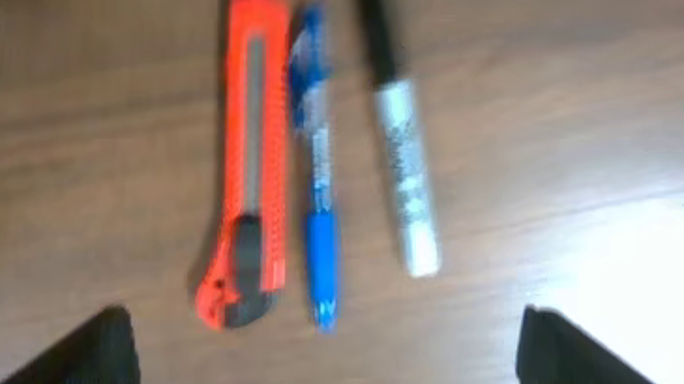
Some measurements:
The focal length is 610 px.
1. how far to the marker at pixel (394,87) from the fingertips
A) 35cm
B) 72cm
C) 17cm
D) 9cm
C)
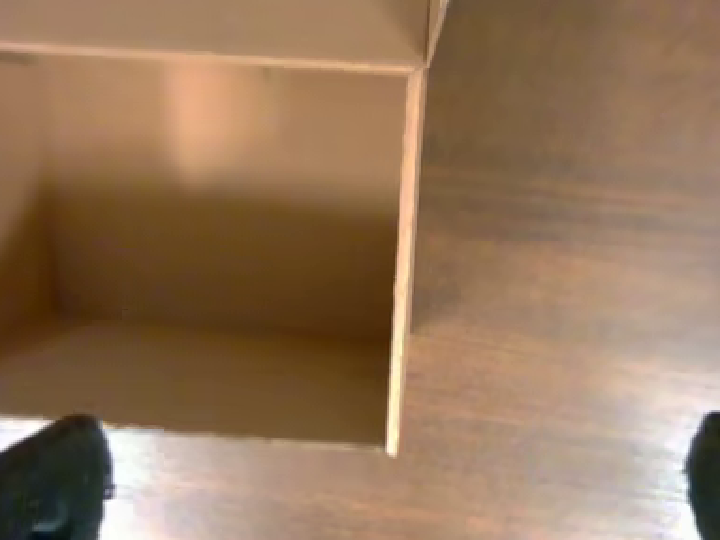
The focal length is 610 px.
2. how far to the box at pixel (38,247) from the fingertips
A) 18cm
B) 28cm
B)
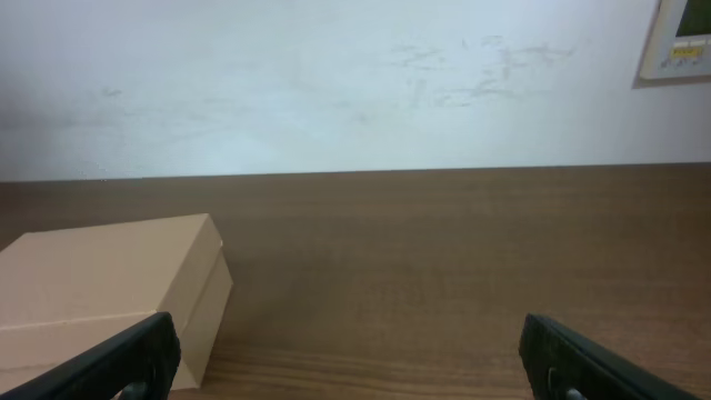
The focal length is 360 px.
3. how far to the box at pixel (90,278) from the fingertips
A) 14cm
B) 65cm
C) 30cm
C)
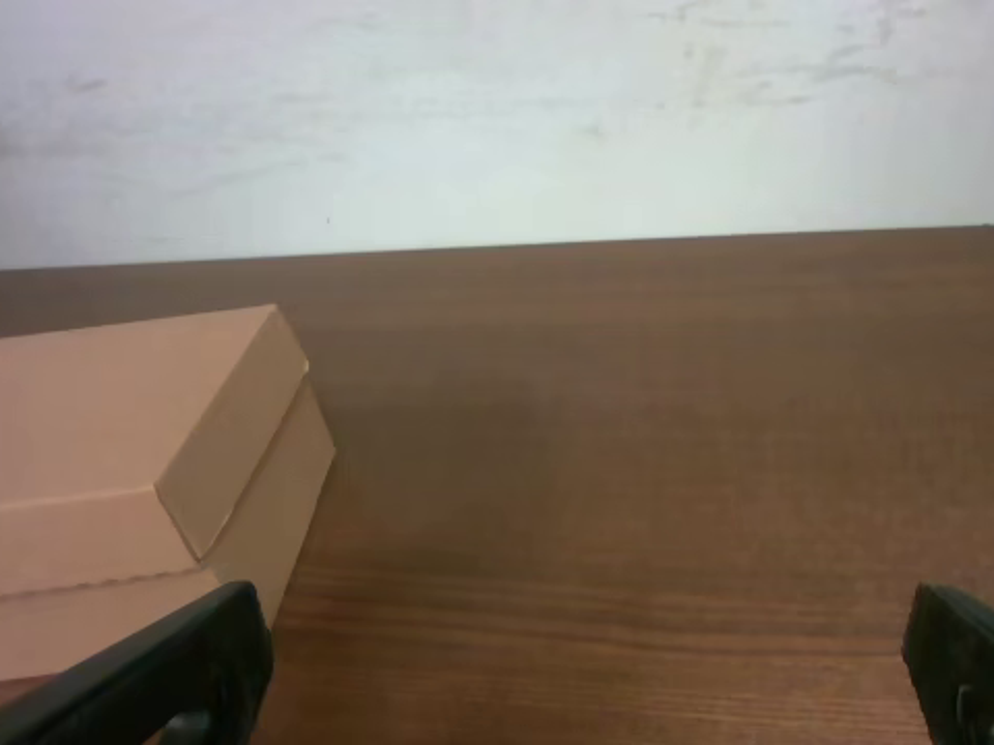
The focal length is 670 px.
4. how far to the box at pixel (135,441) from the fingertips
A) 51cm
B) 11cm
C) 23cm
C)
